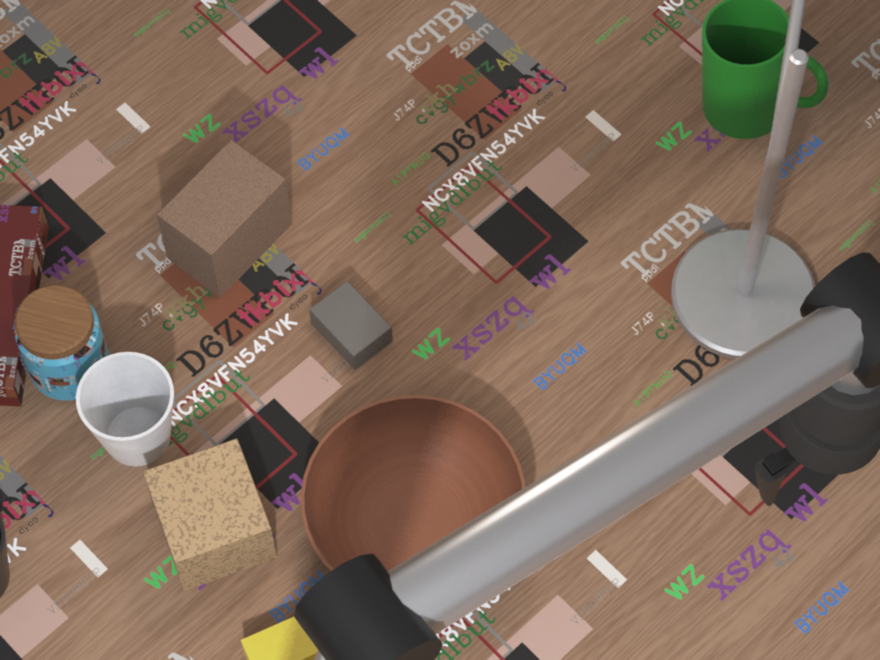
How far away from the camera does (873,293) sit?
1.558m

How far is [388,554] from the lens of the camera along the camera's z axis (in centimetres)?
195.0

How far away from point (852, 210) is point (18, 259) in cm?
76.1

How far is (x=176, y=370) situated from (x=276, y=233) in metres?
0.159

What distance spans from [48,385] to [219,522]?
218 millimetres

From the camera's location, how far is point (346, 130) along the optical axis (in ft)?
7.039

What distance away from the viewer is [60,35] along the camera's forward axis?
219.7cm

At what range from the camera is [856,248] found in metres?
2.083

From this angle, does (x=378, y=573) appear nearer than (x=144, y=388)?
Yes

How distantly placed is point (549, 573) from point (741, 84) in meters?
0.451

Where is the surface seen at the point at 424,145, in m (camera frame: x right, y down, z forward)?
(-0.014, -0.173, 2.137)

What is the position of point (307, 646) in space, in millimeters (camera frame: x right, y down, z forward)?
(-109, 260, 1877)

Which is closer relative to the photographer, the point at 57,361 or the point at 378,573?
the point at 378,573

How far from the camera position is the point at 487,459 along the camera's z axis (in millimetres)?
1964

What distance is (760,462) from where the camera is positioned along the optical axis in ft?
5.707

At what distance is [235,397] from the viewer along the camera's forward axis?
2.022m

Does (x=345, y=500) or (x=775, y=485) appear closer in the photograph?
(x=775, y=485)
